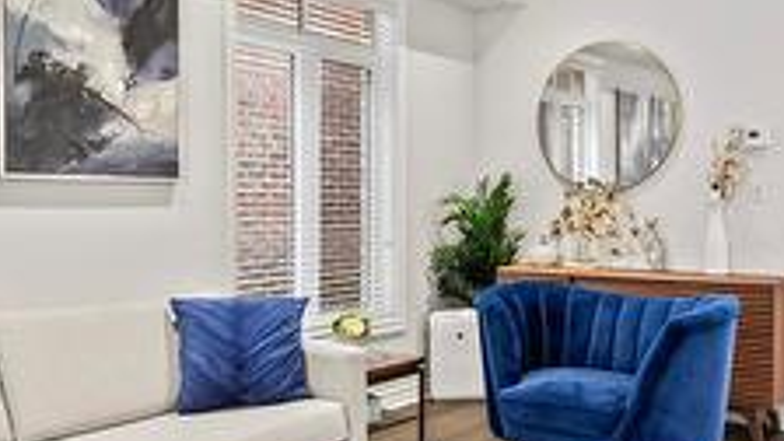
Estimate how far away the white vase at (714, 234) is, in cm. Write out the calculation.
Edge pixels: (716, 197), (715, 272)
Real span ≈ 39.5 cm
Span in the image = √((716 − 715)² + (272 − 197)²) = 75 px
Focal length ≈ 860 px
Distance from the camera = focal length × real span / span in the image = 860 × 39.5 / 75 = 452.9 cm
